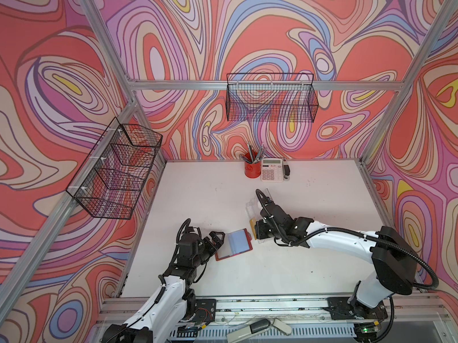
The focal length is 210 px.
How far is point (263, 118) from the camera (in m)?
1.10
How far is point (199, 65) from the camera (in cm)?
88.4
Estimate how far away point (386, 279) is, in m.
0.46
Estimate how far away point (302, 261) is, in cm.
86.1
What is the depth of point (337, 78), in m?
0.94
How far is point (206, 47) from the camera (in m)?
0.84
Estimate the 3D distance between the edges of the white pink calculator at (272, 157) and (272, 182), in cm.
16.6
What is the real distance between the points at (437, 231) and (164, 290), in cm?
93.6
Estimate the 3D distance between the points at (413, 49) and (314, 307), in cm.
107.4
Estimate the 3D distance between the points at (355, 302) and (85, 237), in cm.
89.9
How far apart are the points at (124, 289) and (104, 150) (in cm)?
52.7
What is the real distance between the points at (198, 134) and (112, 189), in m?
0.52
